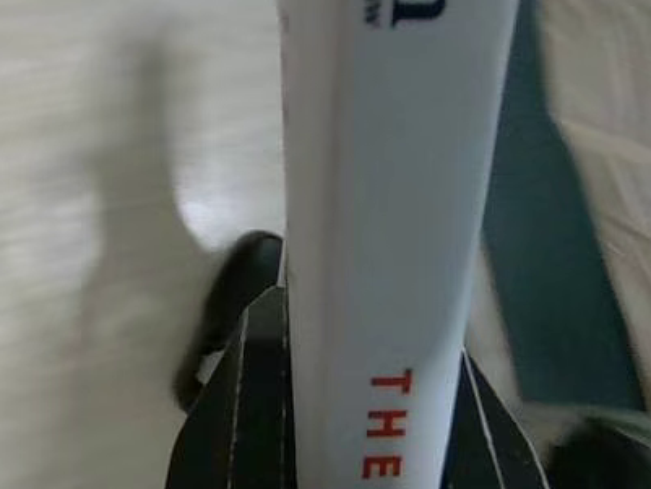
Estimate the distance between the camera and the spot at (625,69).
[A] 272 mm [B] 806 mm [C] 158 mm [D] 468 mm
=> D
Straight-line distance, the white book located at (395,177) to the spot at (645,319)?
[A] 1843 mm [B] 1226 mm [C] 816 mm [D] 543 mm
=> D
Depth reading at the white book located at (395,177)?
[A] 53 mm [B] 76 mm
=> A
